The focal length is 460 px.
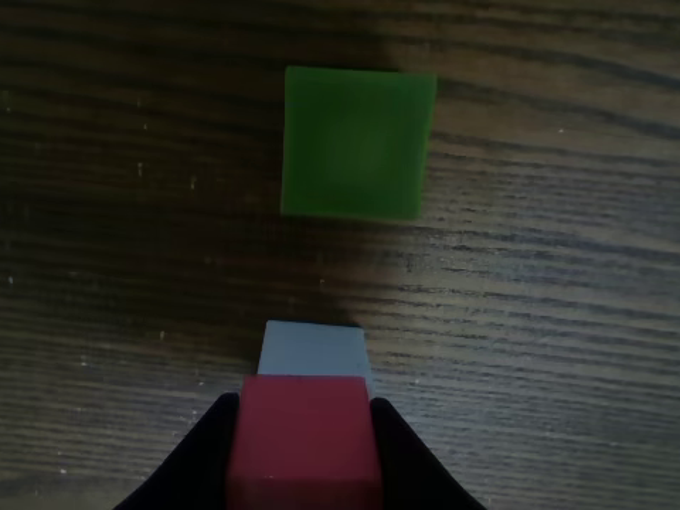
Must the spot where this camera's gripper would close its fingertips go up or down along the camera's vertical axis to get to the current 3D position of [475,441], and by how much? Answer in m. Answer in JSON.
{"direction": "down", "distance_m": 0.019}

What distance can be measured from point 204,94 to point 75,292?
0.203 feet

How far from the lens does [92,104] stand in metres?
0.101

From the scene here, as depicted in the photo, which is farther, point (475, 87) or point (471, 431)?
point (471, 431)

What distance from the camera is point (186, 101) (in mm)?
102

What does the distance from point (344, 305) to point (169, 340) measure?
1.92 inches

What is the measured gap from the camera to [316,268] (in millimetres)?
118

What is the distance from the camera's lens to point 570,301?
12.6cm

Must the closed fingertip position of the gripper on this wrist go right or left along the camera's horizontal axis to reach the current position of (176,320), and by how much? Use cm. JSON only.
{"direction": "left", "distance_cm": 3.5}

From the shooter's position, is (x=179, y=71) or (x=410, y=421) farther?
(x=410, y=421)

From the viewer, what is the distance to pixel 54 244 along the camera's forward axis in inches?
4.35

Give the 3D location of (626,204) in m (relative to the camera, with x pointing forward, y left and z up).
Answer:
(0.118, -0.069, 0.012)

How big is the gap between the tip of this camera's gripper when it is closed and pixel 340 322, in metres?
0.034

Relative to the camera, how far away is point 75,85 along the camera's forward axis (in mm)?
99

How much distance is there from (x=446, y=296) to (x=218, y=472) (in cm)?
7.3

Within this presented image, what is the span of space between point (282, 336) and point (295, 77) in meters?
0.064

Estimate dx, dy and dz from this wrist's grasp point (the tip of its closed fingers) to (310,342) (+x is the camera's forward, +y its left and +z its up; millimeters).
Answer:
(20, -1, 14)

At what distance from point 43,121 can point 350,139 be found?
0.243ft

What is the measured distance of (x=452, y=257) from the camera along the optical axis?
11.9 cm

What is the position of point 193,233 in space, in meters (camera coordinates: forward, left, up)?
(0.112, 0.037, 0.005)

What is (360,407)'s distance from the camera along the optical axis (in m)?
0.088

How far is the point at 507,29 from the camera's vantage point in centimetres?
10.2

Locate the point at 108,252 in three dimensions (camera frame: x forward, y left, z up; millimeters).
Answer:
(112, 59, 1)

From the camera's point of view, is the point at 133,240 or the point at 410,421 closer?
the point at 133,240
